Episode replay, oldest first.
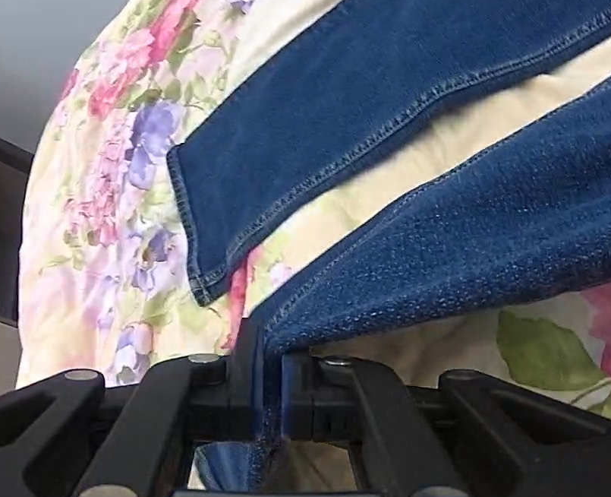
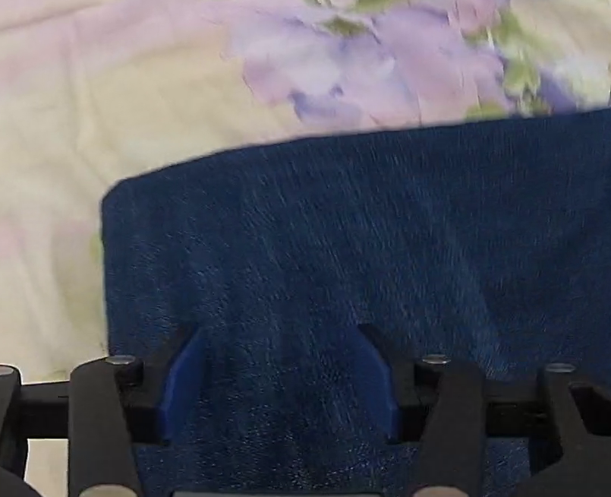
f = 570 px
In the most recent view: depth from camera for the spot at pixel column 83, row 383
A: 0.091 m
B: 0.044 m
A
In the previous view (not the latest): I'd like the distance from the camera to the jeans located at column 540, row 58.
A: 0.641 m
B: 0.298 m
B
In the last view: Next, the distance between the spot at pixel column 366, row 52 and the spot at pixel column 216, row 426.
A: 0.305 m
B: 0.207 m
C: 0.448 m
B
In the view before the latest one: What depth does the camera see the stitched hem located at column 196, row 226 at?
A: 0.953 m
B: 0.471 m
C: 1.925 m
B
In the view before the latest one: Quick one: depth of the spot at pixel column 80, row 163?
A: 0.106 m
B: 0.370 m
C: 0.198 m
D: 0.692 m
D
